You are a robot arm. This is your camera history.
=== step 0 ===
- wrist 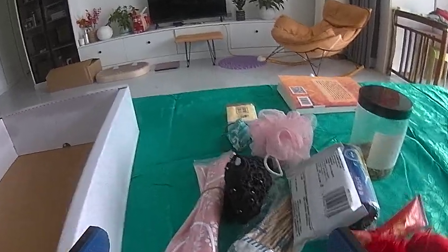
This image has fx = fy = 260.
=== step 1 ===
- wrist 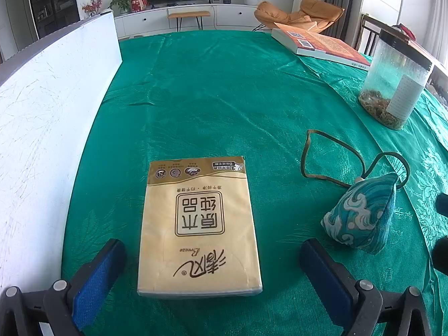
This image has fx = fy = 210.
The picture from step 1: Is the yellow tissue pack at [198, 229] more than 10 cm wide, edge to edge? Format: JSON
{"value": false}
